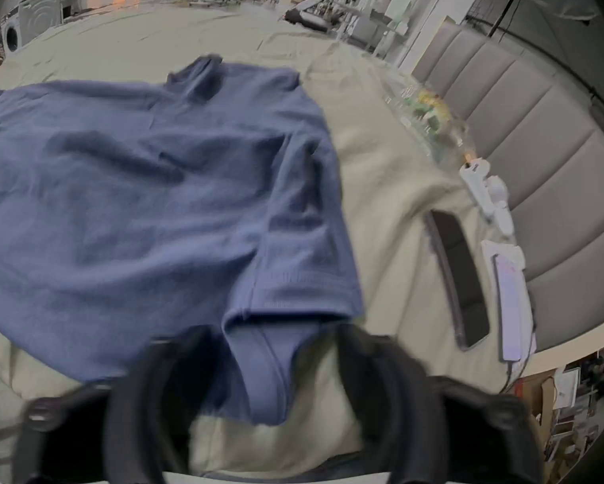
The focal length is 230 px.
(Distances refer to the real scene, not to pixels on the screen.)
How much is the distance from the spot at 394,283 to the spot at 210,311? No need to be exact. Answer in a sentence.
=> A straight line from the spot at 394,283 to the spot at 210,311 would be 0.15m long.
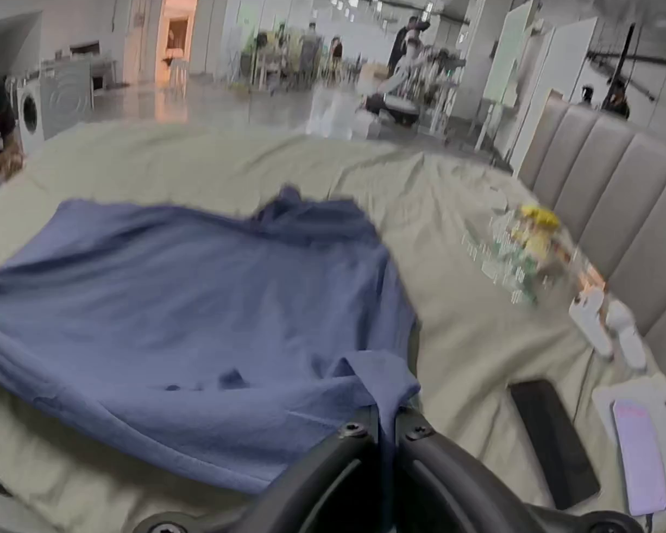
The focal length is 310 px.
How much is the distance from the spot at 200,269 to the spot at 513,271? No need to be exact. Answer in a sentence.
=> A straight line from the spot at 200,269 to the spot at 513,271 would be 0.49m long.
